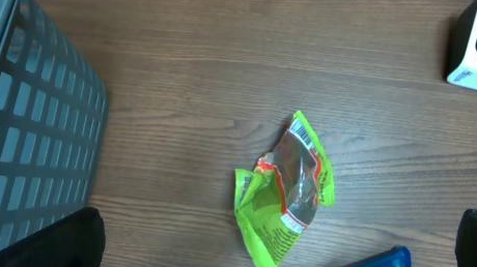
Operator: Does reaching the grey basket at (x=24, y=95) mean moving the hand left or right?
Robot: It's left for the grey basket at (x=24, y=95).
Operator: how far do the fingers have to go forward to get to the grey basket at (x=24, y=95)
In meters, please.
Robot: 0.179 m in the pointing direction.
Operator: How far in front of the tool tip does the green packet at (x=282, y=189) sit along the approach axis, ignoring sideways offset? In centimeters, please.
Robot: About 25.0 cm along the axis.
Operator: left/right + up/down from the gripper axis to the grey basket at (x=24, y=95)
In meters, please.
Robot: The in-plane displacement from the gripper axis to the grey basket at (x=24, y=95) amounts to 0.207 m left and 0.039 m down.
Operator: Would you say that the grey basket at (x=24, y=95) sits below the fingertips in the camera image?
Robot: No.
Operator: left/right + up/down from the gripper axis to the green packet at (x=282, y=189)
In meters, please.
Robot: Move the gripper 0.007 m right and 0.194 m down.
